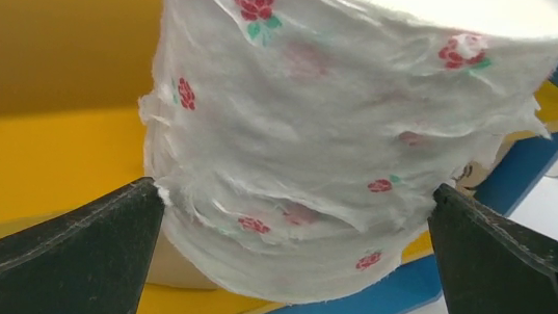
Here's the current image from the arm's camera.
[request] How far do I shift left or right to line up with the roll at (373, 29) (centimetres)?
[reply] right 1.7 centimetres
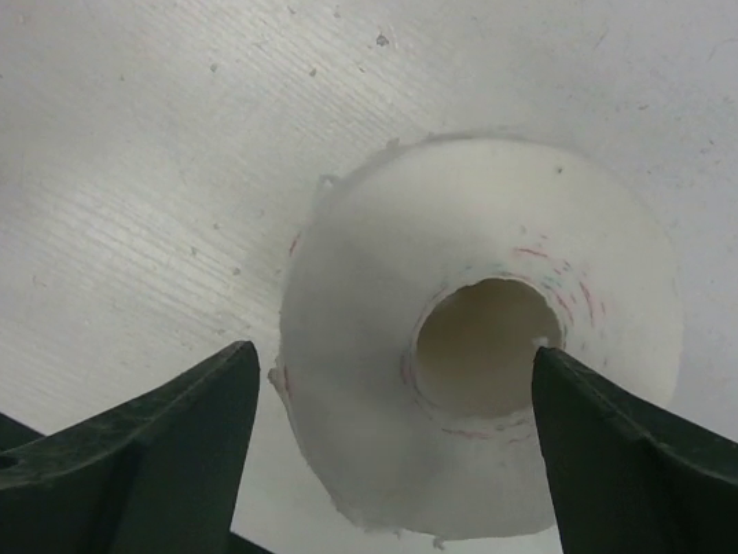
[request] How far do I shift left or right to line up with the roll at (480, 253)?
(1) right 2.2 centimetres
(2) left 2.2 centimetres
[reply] (1)
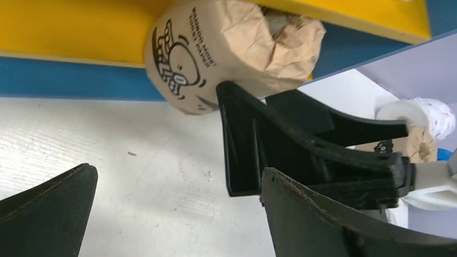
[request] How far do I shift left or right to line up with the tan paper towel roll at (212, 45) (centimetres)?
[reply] right 2.0 centimetres
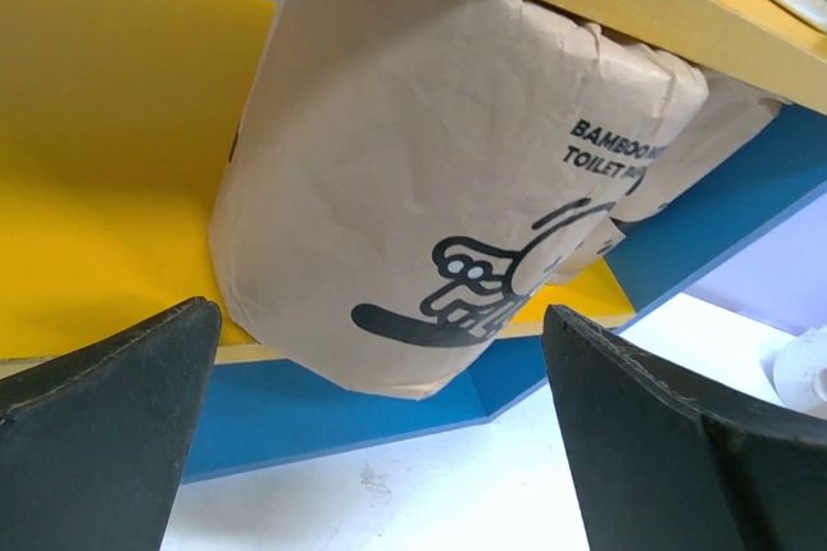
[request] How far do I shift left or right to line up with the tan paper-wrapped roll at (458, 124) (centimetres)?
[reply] right 1.7 centimetres
